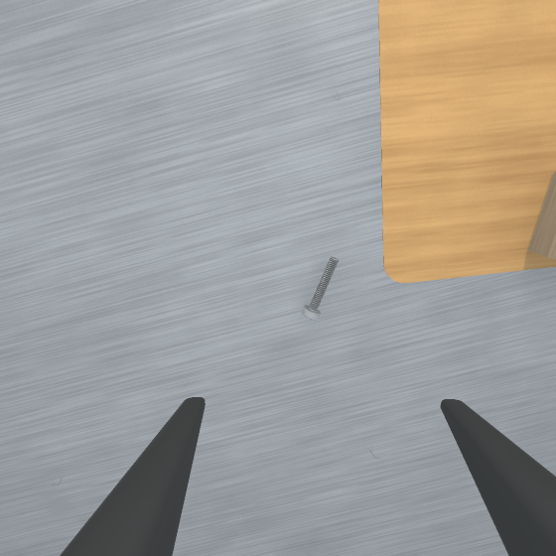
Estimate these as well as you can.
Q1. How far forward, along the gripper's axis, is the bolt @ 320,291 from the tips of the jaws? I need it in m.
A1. 0.104 meters.

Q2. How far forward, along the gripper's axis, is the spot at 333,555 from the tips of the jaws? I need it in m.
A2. 0.101 meters.

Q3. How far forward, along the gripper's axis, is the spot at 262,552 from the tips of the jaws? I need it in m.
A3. 0.099 meters.

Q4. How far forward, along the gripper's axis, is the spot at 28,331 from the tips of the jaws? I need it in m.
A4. 0.102 meters.

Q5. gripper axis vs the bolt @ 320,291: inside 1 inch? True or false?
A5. True.

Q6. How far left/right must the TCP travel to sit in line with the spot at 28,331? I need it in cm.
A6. Left by 14.6 centimeters.

